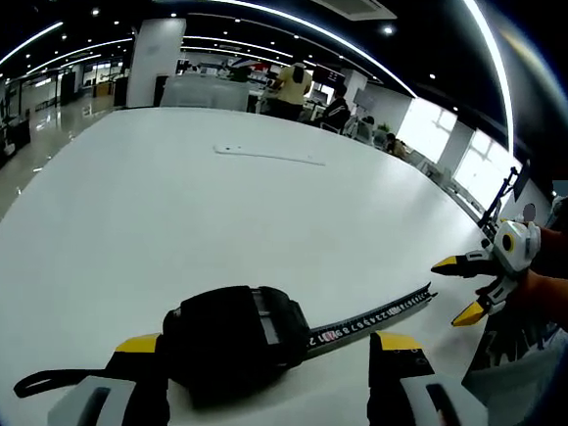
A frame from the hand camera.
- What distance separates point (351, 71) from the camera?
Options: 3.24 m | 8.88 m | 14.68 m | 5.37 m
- 5.37 m
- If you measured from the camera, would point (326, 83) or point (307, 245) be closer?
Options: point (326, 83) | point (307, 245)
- point (307, 245)
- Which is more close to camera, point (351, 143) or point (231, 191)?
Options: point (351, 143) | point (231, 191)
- point (231, 191)
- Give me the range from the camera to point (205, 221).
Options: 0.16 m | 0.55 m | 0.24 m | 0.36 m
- 0.24 m
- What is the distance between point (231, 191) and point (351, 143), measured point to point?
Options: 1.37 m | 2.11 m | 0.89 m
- 0.89 m
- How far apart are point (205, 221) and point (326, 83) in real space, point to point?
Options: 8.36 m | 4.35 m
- 4.35 m
